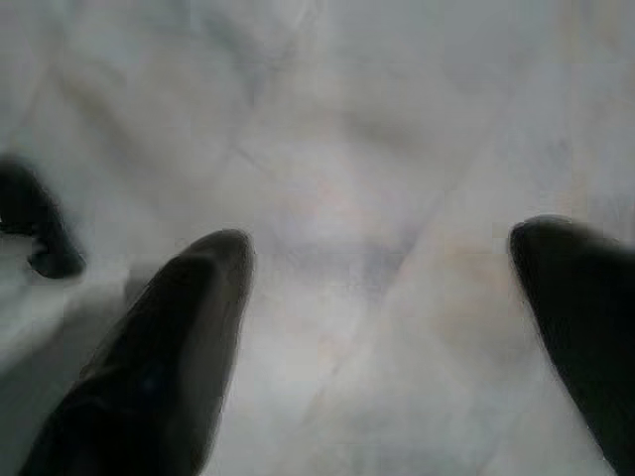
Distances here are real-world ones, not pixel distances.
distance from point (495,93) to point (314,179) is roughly 29.8 cm
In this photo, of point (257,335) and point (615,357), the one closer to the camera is point (615,357).
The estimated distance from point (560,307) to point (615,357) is 1.6 cm.
